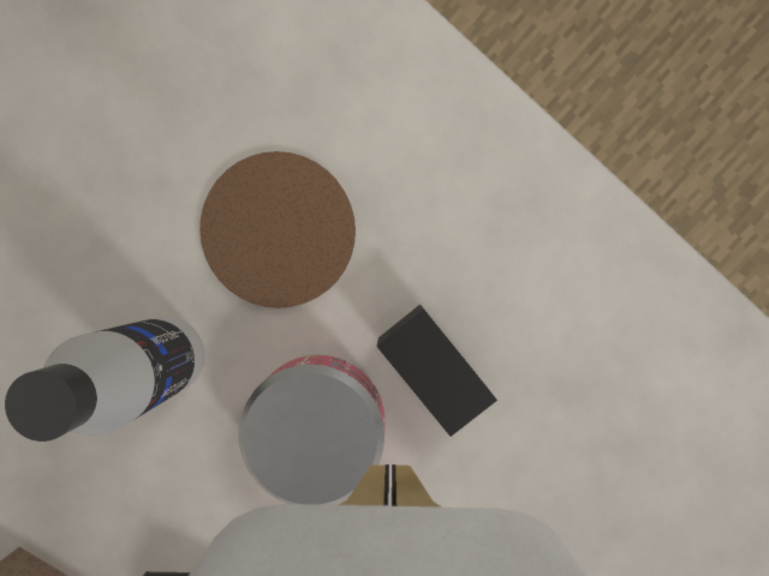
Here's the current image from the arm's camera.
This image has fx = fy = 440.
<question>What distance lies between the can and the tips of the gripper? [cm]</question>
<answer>11.2 cm</answer>
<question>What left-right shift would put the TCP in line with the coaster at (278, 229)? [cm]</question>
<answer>Left: 7.1 cm</answer>
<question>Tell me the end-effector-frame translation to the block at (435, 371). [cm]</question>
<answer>Right: 2.5 cm; up: 1.0 cm; forward: 10.5 cm</answer>
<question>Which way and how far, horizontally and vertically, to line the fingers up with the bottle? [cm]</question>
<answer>Left: 12.9 cm; up: 1.9 cm</answer>
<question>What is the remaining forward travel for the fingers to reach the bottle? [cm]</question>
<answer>5.0 cm</answer>
